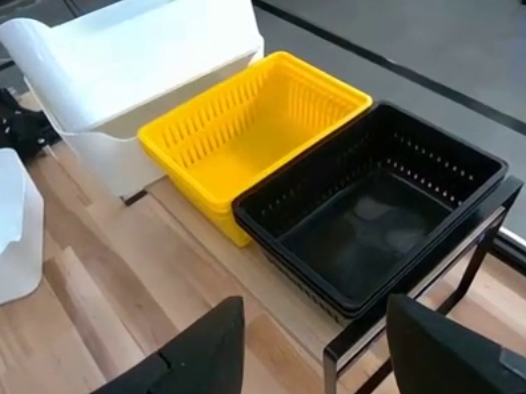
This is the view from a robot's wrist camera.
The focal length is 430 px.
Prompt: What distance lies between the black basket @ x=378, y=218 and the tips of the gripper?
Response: 23.2 centimetres.

